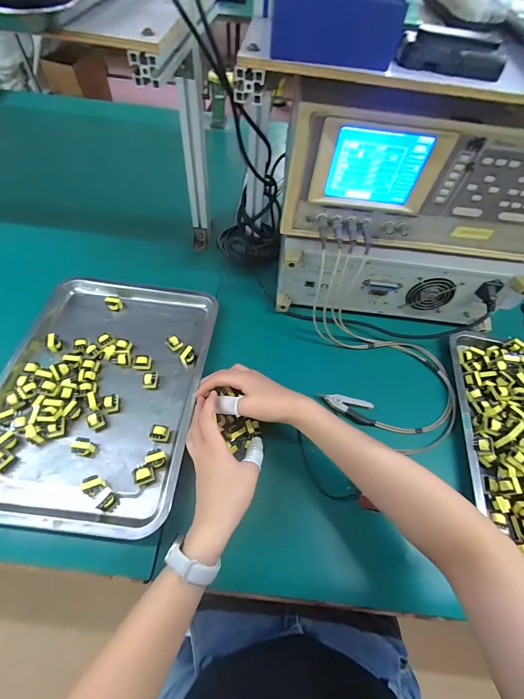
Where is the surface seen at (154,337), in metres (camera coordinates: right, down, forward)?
(-0.187, -0.021, 0.548)

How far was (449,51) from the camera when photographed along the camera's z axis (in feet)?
1.047

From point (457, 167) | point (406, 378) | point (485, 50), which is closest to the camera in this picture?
point (485, 50)

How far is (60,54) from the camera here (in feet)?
6.340

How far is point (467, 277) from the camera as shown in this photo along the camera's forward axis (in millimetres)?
515

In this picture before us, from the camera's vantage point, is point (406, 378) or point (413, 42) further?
point (406, 378)

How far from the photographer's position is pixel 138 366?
507 mm

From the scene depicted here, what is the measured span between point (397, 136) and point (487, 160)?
11.9cm

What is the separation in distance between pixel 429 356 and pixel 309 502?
0.328 metres

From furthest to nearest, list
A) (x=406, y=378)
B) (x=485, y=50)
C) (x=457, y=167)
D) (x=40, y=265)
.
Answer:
1. (x=40, y=265)
2. (x=406, y=378)
3. (x=457, y=167)
4. (x=485, y=50)

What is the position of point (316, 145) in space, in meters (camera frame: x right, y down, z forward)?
(0.067, -0.253, 0.392)

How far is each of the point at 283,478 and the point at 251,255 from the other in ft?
1.465

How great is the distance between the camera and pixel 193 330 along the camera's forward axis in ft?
1.826

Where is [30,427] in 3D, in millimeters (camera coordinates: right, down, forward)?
(-315, 106, 431)

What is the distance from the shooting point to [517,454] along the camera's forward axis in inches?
17.17

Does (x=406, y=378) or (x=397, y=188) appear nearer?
(x=397, y=188)

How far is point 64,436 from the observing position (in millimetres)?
449

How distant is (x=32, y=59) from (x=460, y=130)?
8.656ft

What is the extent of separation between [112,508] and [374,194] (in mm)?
552

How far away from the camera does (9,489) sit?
406 mm

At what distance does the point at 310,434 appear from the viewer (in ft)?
1.275

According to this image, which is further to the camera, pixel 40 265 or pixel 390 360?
pixel 40 265

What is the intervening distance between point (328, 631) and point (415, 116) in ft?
2.189
